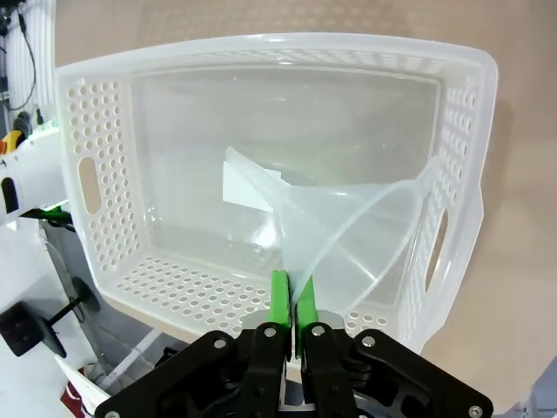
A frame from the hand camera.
Tell me which of the surface at (278, 401) and the surface at (521, 372) sits nearer to the lens. Answer: The surface at (278, 401) is in front.
Estimate how far from the lens the surface at (454, 203) is. Answer: Roughly 142 millimetres.
What depth does the camera see the surface at (68, 353) at? Answer: It's about 2504 millimetres away.
Which is nearer to us in this shot, the surface at (356, 373) or the surface at (426, 320)? Answer: The surface at (356, 373) is closer to the camera.
Quick one: depth of the surface at (50, 333)? Answer: It's roughly 1787 millimetres from the lens.
